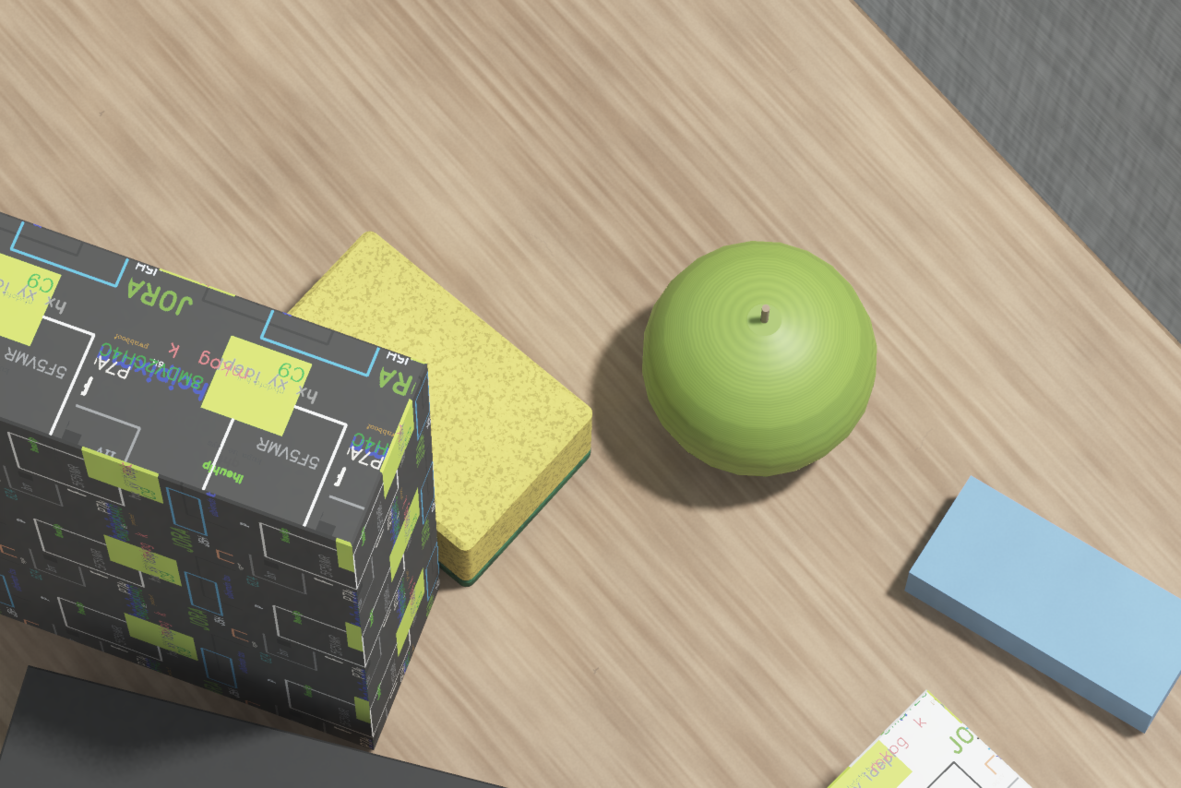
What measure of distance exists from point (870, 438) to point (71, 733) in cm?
28.1

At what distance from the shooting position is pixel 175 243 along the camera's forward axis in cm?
158.2

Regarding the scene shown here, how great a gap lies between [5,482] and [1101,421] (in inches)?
14.91

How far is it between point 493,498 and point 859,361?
0.406 feet

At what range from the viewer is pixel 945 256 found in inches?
62.35

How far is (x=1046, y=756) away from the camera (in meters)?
1.525

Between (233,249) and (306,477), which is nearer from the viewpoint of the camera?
(306,477)

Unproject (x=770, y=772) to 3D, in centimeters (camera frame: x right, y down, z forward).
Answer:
(5.7, 12.1, 152.2)

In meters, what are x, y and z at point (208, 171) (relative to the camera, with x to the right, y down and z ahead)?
(-0.127, -0.074, 1.591)

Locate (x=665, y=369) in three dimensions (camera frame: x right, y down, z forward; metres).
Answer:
(0.024, -0.008, 1.511)

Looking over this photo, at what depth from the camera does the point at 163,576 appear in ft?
4.675

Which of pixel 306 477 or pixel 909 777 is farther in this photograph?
pixel 909 777

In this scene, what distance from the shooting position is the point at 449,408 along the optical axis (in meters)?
1.519

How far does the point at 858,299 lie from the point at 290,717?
225mm

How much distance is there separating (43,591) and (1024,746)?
0.315m

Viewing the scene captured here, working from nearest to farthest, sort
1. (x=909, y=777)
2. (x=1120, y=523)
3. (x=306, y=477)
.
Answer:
1. (x=306, y=477)
2. (x=909, y=777)
3. (x=1120, y=523)

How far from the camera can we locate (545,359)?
1.569 metres

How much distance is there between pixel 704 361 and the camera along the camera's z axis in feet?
4.925

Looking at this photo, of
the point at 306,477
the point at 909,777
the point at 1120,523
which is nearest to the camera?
the point at 306,477

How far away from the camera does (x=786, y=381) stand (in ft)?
4.915

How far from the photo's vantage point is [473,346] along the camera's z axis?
1527mm

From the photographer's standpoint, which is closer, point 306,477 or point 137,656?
point 306,477

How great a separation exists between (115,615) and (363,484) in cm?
18.0
